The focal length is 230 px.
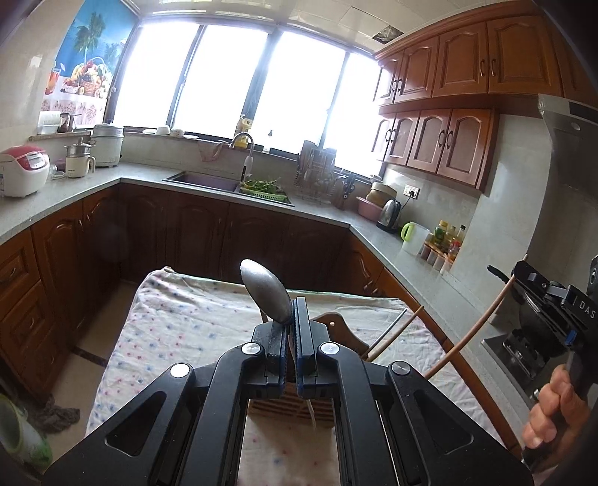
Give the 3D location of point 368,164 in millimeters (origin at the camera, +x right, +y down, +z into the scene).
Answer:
(746, -748, 1948)

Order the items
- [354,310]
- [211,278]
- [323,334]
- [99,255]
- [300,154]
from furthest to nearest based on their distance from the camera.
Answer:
1. [300,154]
2. [211,278]
3. [99,255]
4. [354,310]
5. [323,334]

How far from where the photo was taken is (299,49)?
1.470 metres

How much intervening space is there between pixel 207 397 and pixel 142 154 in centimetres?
199.1

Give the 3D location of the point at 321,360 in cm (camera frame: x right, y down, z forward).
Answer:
(1.2, 4.1, 7.5)

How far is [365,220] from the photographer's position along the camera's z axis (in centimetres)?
160.3

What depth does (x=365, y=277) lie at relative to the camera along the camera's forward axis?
1089mm

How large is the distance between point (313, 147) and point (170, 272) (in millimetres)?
1431

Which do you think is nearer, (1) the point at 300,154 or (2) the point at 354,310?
(2) the point at 354,310

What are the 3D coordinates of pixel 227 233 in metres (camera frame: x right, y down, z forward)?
(-0.342, -0.066, 1.289)

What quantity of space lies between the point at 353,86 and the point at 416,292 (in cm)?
185.6

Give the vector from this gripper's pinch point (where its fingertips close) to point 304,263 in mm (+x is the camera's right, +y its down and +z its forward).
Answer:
(103, 74, 1293)

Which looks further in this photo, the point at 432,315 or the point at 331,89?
the point at 331,89

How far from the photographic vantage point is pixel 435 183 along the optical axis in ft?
4.372

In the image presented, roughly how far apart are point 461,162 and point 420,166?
31.0 cm

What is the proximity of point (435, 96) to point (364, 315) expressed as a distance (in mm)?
1178

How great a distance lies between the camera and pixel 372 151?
5.624 ft

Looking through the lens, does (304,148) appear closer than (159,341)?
No

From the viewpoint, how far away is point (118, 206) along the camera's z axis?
1105mm

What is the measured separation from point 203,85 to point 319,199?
1400 mm

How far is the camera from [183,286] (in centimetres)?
50.6

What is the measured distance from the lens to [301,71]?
1568 mm

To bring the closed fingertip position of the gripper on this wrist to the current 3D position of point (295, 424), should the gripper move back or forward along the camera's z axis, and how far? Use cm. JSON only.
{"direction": "forward", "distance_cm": 14.6}

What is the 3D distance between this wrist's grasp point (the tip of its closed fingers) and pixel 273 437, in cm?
27.1

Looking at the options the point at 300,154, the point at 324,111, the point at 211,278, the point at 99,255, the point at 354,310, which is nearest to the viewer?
the point at 354,310

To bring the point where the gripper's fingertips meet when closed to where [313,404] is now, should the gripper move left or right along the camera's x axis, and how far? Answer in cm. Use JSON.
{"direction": "right", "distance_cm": 3.5}

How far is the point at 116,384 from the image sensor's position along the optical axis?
22.9 cm
